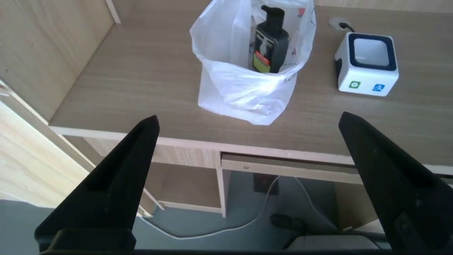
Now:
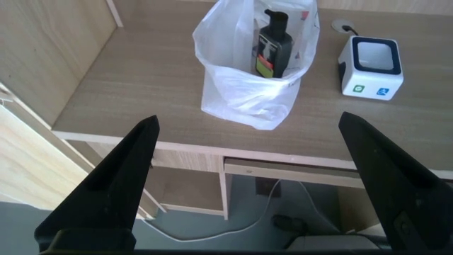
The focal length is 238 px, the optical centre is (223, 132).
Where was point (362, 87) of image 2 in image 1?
[358, 83]
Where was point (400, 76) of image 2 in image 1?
[396, 72]
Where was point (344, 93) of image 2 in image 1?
[340, 89]
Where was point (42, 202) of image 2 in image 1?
[41, 199]
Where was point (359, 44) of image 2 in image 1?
[355, 40]
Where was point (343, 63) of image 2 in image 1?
[339, 59]
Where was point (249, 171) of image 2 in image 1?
[246, 167]
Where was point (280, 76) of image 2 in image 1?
[276, 71]
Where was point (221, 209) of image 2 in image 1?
[218, 206]
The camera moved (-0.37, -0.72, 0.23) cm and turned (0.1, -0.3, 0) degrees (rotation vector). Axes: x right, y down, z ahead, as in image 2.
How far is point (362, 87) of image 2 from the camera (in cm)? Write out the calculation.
Match in image 1: (358, 83)
Lens distortion: small
Without the rotation = (358, 83) rotated by (-0.1, 0.3, 0) degrees = (360, 83)
Disparity in y = 83 - 87 = -4 px, too small to triangulate
Depth by eye ≈ 43.1 cm
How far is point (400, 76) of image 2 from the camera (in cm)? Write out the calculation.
Match in image 1: (396, 72)
Lens distortion: small
Without the rotation = (396, 72) rotated by (-0.1, 0.3, 0) degrees = (398, 72)
Disparity in y = 72 - 76 = -4 px, too small to triangulate
Depth by eye ≈ 41.0 cm
